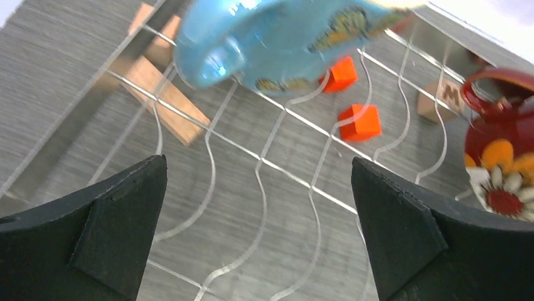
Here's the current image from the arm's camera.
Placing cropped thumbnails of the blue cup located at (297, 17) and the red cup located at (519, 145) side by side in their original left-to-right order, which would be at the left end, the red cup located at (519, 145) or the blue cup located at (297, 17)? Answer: the blue cup
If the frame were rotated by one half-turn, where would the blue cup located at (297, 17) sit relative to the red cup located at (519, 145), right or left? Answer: right
